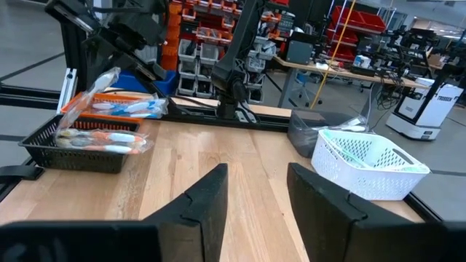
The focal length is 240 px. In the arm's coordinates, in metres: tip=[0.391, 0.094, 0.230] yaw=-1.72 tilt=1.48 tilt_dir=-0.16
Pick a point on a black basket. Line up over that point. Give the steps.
Black basket: at (73, 152)
Going straight down, the gripper lands: below the image
Gap right in the image ≈ -0.249 m
Gap up in the image ≈ 0.231 m
Image right, in the arm's axes = (cos(yaw), sin(yaw)) = (cos(-1.72), sin(-1.72)) = (-0.149, -0.989)
Image up, in the arm's axes = (-sin(yaw), cos(yaw)) = (0.989, -0.149)
Move = gap right × image right + gap up × image up = -0.249 × (-0.149, -0.989) + 0.231 × (0.989, -0.149) = (0.266, 0.212) m
New position = tip + move = (0.391, 0.094) + (0.266, 0.212) = (0.657, 0.306) m
Length of the move = √(0.266² + 0.212²) = 0.340 m
Lined up before the move (within 0.02 m)? 0.340 ≥ 0.02, so no
